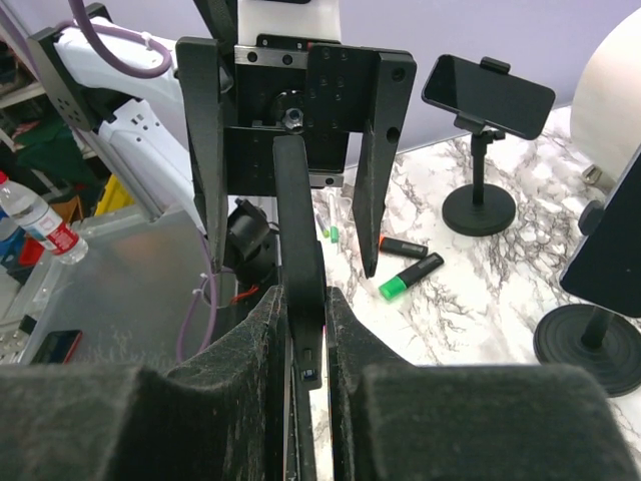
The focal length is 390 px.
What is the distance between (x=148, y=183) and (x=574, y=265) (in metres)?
0.787

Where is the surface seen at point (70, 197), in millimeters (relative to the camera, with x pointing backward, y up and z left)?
(-2414, 283, 1572)

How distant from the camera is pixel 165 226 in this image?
2.792ft

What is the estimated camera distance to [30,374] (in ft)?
0.111

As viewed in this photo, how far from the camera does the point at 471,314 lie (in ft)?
1.724

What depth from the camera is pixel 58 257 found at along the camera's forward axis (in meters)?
0.831

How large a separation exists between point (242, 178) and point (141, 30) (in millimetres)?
579

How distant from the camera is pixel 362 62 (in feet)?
0.720

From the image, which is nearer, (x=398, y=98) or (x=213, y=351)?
(x=213, y=351)

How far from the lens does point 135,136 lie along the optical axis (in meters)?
0.499

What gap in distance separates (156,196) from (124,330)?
317 millimetres

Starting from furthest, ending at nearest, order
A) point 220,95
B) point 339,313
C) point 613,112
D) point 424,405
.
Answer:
point 613,112 → point 220,95 → point 339,313 → point 424,405

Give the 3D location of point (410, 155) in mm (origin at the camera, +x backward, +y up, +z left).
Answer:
(-794, 177, -175)

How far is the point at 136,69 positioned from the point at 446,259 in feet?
1.543

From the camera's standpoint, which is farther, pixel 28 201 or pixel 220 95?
pixel 28 201

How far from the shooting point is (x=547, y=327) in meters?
0.471

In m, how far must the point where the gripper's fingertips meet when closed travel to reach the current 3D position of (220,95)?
0.126

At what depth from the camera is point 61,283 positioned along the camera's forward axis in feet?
2.673

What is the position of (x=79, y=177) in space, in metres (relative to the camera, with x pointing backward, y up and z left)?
(-2.313, 0.390, 1.452)

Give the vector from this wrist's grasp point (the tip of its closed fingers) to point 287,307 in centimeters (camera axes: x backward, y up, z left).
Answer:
(2.8, 0.0, 0.5)

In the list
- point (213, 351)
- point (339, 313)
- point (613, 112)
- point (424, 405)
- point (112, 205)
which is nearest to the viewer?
point (424, 405)

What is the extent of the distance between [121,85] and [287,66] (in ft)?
0.924

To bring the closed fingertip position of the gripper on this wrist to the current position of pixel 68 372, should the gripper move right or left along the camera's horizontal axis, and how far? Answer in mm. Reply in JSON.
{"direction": "left", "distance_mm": 17}

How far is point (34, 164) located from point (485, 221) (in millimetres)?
2452

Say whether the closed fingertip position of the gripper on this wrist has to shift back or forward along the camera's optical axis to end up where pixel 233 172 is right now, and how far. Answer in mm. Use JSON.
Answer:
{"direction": "forward", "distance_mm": 101}

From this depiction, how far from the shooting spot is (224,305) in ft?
2.143

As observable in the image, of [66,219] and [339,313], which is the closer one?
[339,313]
